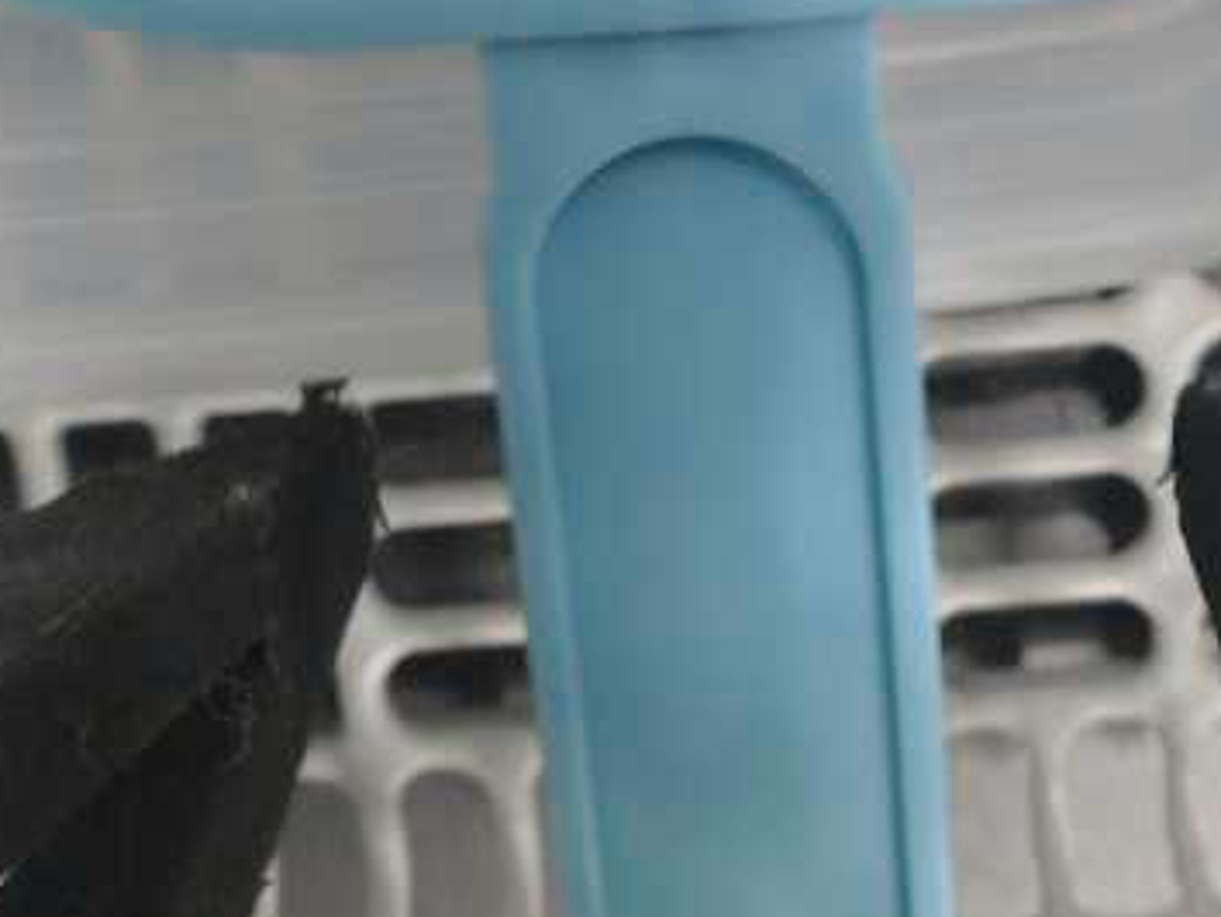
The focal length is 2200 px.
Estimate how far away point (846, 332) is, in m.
0.13
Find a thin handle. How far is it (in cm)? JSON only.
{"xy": [701, 232], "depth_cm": 12.9}
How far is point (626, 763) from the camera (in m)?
0.14
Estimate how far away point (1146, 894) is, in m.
0.23
